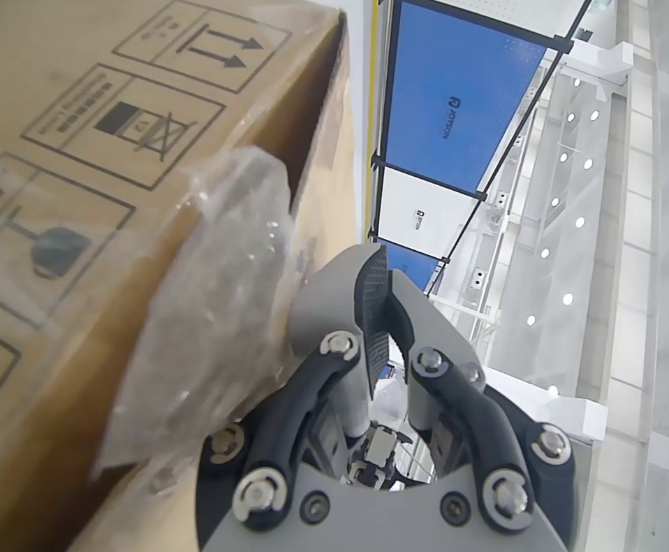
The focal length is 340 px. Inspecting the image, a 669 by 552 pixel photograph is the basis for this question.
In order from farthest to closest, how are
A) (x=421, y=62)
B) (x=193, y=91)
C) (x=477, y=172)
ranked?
(x=477, y=172) → (x=421, y=62) → (x=193, y=91)

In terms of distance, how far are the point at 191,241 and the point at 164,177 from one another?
0.017m

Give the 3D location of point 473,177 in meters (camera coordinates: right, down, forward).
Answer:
(1.189, -0.852, 2.735)

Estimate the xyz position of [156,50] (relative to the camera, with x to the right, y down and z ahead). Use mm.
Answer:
(-55, -70, 107)

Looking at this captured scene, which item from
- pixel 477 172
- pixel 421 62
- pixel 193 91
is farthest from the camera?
pixel 477 172

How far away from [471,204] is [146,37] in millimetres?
3236

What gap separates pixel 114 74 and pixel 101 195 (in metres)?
0.045

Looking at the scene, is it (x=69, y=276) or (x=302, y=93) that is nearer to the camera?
(x=69, y=276)

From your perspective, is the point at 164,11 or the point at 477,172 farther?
the point at 477,172

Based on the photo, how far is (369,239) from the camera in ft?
14.442

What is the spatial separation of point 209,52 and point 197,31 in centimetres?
1.2

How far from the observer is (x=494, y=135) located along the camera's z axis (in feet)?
7.496

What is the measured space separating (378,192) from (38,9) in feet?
11.636

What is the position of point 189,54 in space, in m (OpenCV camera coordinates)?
(-0.045, -0.068, 0.106)

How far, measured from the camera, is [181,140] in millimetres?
92

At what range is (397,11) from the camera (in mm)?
1928

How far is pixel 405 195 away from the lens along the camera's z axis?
3.356m

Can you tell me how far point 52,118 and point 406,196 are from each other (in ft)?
11.335

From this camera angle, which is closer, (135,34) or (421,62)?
(135,34)

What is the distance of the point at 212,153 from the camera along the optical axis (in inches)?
3.53

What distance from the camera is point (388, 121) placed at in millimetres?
2693

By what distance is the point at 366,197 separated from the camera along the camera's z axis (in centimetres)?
343.1

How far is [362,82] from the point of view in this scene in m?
2.199
